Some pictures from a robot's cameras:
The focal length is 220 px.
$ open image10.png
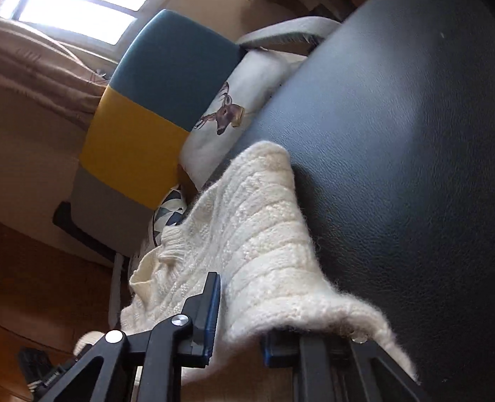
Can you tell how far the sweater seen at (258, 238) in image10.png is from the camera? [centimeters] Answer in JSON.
{"result_cm": 11.8}

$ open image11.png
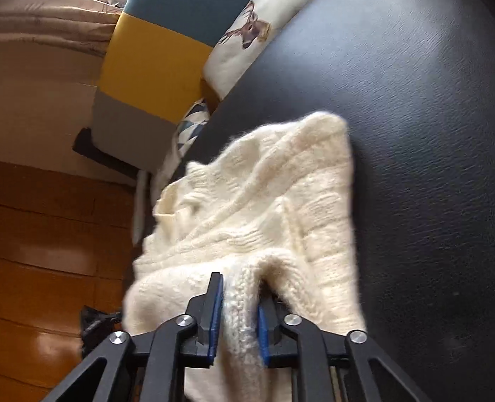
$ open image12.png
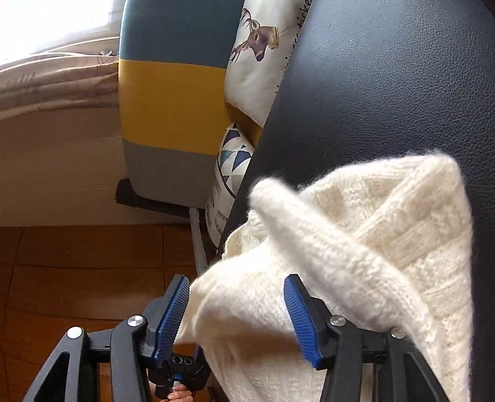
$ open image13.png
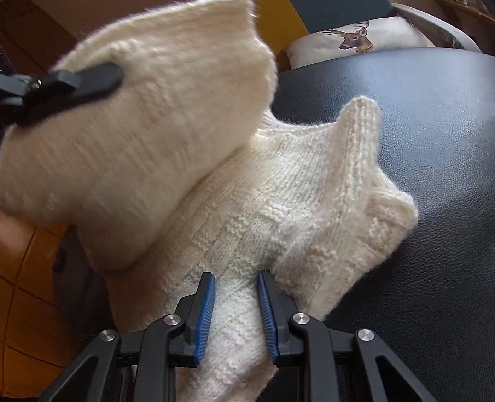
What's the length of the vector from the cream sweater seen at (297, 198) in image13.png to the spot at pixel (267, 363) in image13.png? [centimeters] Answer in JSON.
{"result_cm": 9.9}

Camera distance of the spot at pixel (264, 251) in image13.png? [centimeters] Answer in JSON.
{"result_cm": 12.4}

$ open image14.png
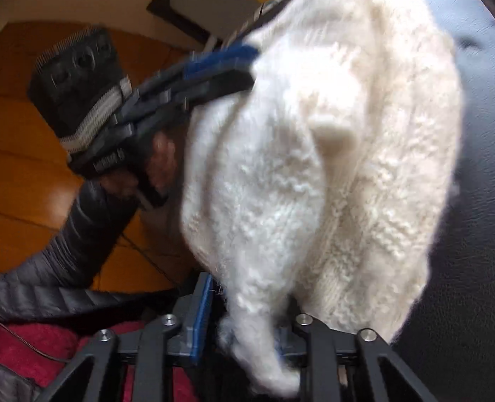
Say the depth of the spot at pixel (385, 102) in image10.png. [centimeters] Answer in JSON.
{"result_cm": 13.0}

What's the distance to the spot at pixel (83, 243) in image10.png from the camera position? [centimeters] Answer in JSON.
{"result_cm": 102.4}

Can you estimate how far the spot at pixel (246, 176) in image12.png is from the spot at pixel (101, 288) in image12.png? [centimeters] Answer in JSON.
{"result_cm": 141.7}

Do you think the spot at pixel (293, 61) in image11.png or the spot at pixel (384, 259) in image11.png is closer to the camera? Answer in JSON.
{"result": "spot at pixel (384, 259) in image11.png"}

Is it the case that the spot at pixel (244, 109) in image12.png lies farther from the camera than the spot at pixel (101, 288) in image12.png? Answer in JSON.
{"result": false}

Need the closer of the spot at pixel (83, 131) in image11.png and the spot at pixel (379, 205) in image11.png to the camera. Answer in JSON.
{"result": "spot at pixel (379, 205) in image11.png"}

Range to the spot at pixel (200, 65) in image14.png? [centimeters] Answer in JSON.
{"result_cm": 11.8}

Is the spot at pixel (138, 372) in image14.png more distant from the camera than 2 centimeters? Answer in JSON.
{"result": true}

